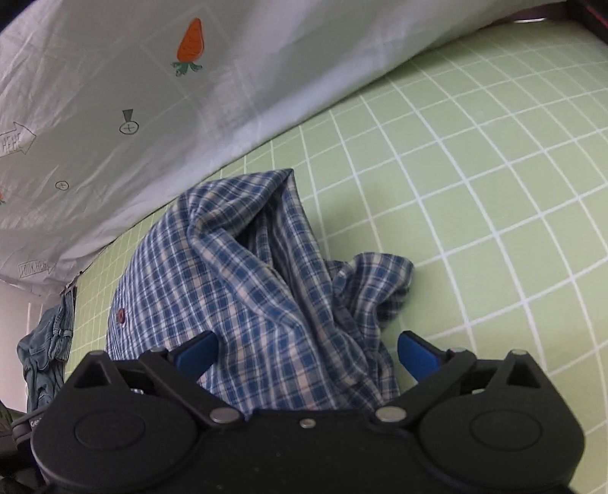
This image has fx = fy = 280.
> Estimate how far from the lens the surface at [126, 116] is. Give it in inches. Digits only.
10.3
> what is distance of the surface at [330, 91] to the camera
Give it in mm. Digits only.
278
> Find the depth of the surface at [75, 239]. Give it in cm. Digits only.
45.6
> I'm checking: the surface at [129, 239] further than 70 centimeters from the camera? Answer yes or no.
no
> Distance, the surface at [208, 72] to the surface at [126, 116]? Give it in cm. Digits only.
12.2
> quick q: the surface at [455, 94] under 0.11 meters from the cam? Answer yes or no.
no
